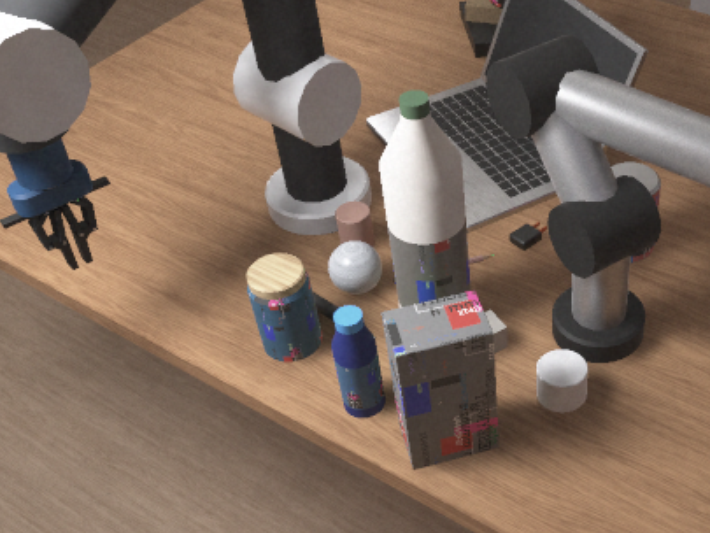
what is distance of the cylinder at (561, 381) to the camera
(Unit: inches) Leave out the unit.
41.9

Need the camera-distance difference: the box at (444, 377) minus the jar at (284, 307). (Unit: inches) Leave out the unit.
-6.4

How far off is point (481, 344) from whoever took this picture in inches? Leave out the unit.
37.5

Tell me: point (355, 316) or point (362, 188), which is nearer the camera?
point (355, 316)

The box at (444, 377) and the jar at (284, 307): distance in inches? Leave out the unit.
9.4

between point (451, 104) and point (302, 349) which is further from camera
point (451, 104)

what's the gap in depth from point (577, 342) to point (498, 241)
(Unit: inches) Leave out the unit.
7.7

